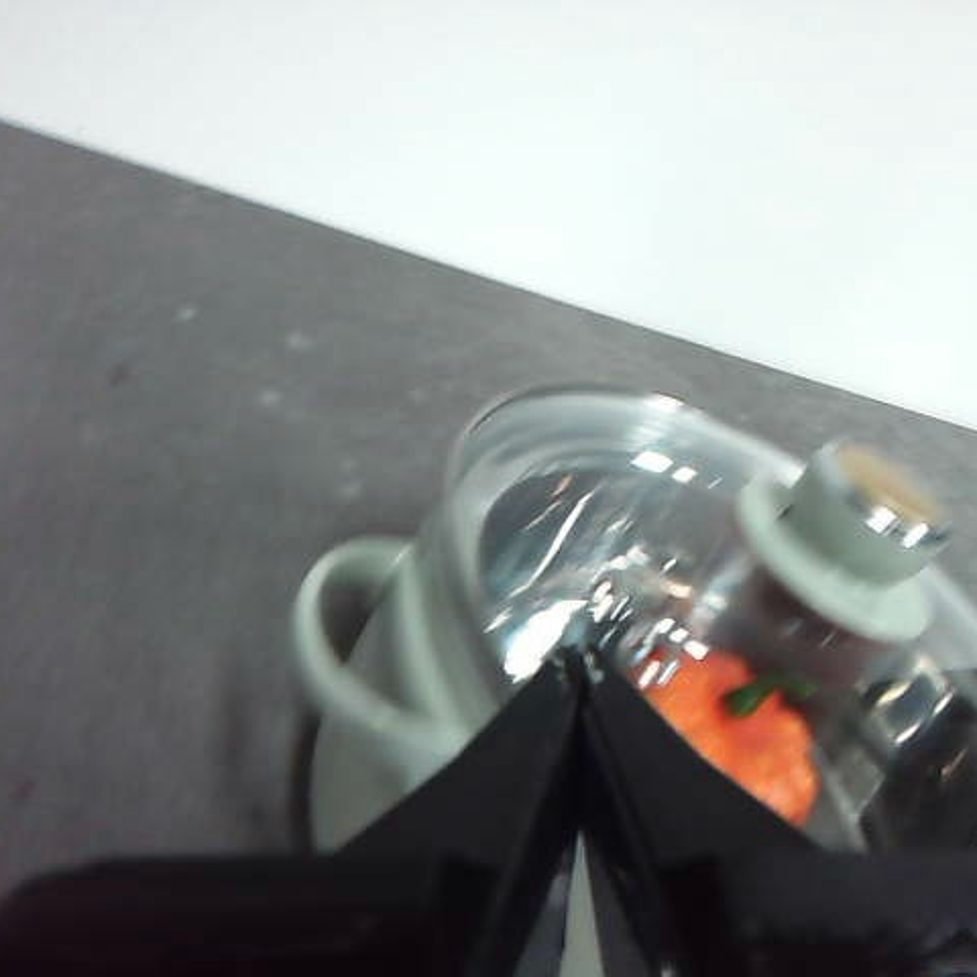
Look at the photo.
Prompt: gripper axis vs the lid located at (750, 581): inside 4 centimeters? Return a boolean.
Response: false

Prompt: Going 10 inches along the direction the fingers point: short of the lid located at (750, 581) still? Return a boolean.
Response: false

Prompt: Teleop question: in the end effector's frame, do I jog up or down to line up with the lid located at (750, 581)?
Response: down

